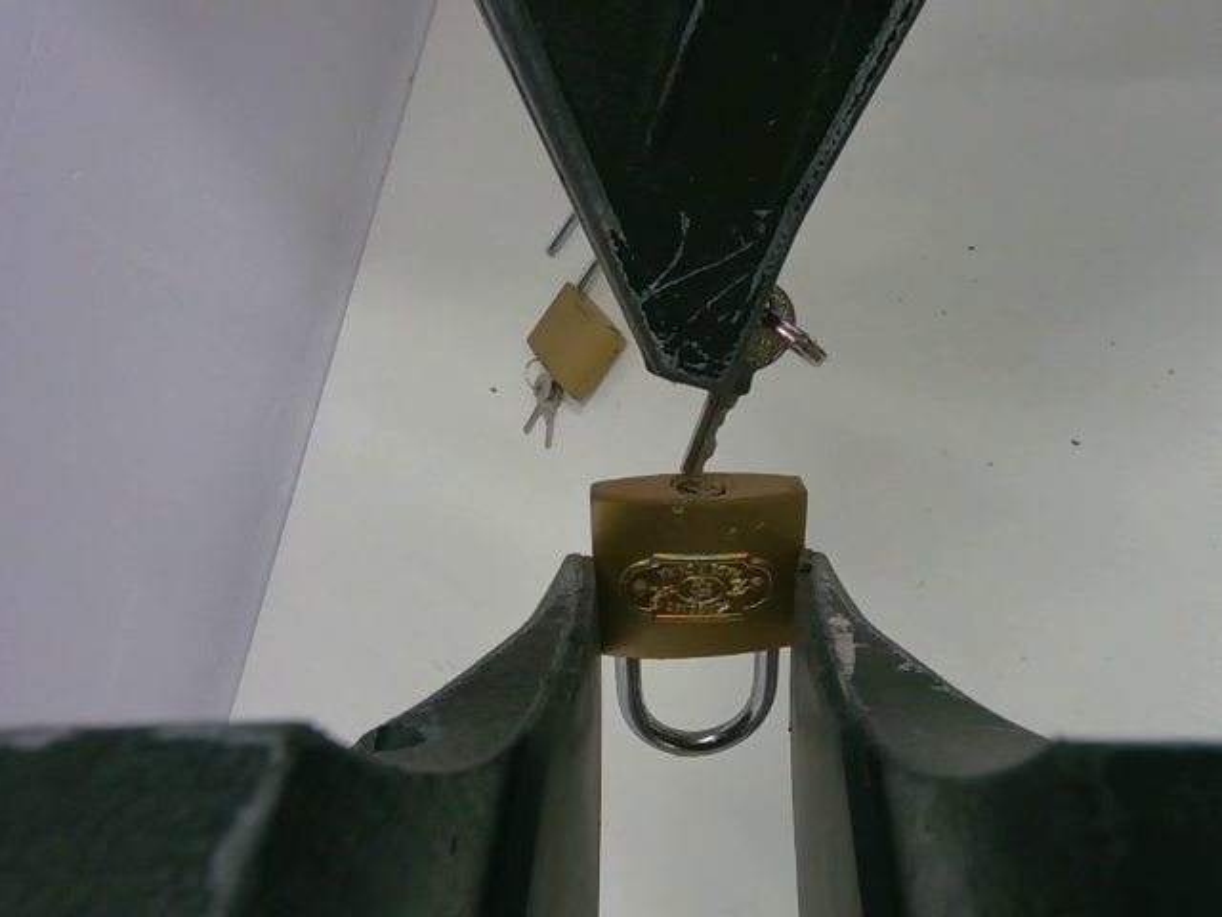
If y counts upward from the bottom of the image, does max(y of the silver key at (x=548, y=390), y of the brass padlock at (x=694, y=533)) equal the y of the silver key at (x=548, y=390)?
a. yes
b. no
Answer: a
If a level laser beam moves downward across the image from its top, which of the silver key at (x=548, y=390) or the brass padlock at (x=694, y=533) does it cross first?
a. the silver key
b. the brass padlock
Answer: a
